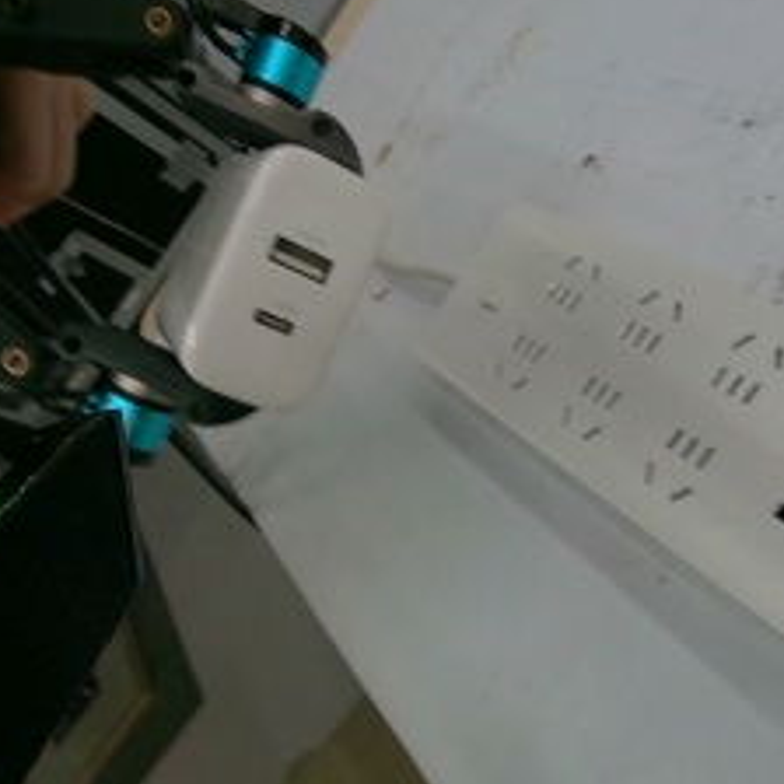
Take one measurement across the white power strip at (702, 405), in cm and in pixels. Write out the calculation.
Real size ≈ 8.5 cm
Endpoints: (631, 521), (765, 303)
Apparent size = sqrt((765 - 631)^2 + (521 - 303)^2) = 256 px
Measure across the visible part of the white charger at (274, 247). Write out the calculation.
Real size ≈ 4.6 cm
Endpoints: (214, 386), (315, 155)
Apparent size = sqrt((315 - 214)^2 + (386 - 155)^2) = 252 px
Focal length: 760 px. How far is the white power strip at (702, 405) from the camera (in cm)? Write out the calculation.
Distance from the camera = focal length * real size / apparent size = 760 * 8.5 / 256 = 25.2 cm
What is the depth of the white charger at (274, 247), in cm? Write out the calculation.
Distance from the camera = focal length * real size / apparent size = 760 * 4.6 / 252 = 13.9 cm
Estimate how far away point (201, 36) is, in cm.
17.1
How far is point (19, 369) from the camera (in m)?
0.149
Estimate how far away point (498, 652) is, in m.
0.299
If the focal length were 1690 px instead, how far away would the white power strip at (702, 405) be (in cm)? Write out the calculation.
Distance from the camera = focal length * real size / apparent size = 1690 * 8.5 / 256 = 56.1 cm
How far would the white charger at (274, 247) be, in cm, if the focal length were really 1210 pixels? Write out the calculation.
Distance from the camera = focal length * real size / apparent size = 1210 * 4.6 / 252 = 22.1 cm
